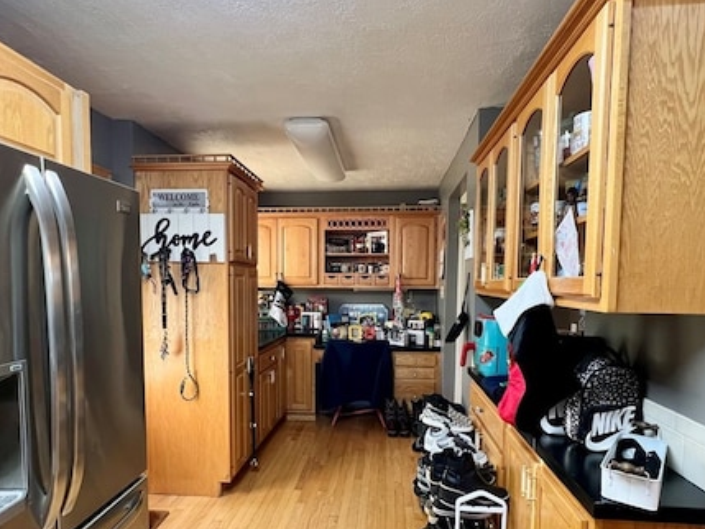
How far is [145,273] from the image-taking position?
289 centimetres

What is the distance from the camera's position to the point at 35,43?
6.98 feet

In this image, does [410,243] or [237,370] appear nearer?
[237,370]

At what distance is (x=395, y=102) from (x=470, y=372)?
1645 millimetres

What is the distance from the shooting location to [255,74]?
7.97 ft

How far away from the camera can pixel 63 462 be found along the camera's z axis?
42.4 inches

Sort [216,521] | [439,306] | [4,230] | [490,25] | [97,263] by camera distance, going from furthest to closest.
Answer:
[439,306] > [216,521] > [490,25] > [97,263] > [4,230]

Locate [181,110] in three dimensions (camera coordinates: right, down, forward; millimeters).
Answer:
(-1059, -930, 2928)

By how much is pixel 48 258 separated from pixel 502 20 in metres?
1.83

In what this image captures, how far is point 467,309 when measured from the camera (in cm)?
324

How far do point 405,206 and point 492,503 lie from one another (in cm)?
351

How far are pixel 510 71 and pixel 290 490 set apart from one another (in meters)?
2.81

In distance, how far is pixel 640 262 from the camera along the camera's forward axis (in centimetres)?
111

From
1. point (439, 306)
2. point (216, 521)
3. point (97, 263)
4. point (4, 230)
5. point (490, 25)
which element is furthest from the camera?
point (439, 306)

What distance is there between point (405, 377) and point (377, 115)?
8.31 ft

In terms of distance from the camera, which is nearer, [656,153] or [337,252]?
[656,153]

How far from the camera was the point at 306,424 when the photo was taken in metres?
4.31

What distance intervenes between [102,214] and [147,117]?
193 centimetres

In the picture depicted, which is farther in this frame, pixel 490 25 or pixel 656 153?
pixel 490 25

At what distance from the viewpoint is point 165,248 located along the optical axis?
289 centimetres

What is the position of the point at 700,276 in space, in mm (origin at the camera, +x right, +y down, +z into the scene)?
(834, 36, 1075)

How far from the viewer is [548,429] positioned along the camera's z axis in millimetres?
1525

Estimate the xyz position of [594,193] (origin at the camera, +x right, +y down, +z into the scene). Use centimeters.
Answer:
(63, -18, 120)
